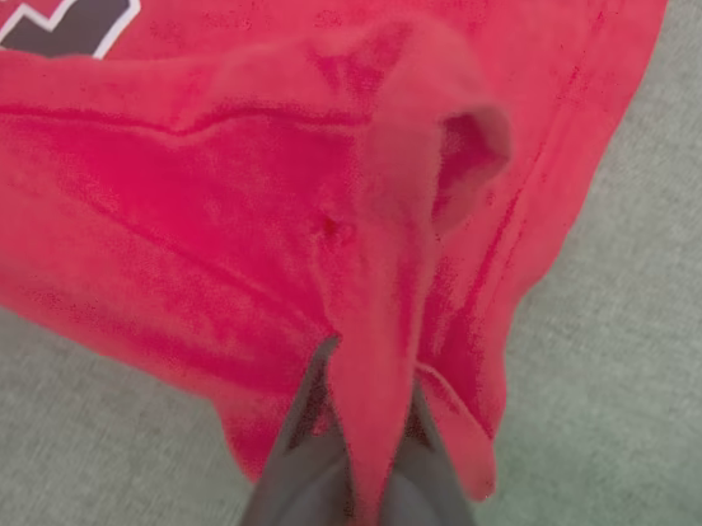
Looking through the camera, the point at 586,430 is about 15.6 cm away.
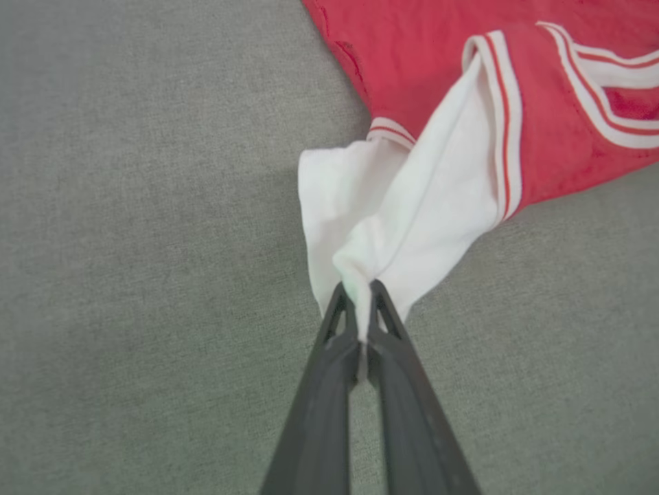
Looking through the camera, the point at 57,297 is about 18.1 cm away.
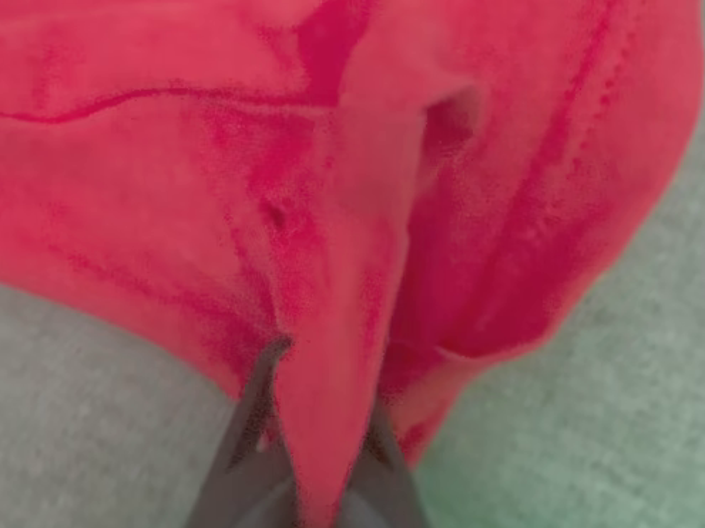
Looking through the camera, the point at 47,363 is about 9.7 cm away.
